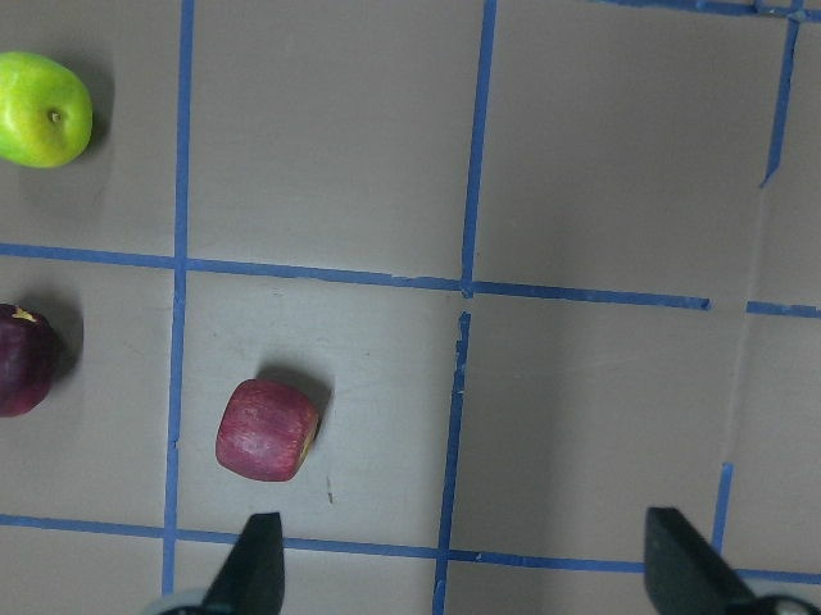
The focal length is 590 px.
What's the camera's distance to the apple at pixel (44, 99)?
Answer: 429mm.
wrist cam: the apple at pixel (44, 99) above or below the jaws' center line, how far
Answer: 179mm up.
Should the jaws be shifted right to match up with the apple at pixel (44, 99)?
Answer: No.
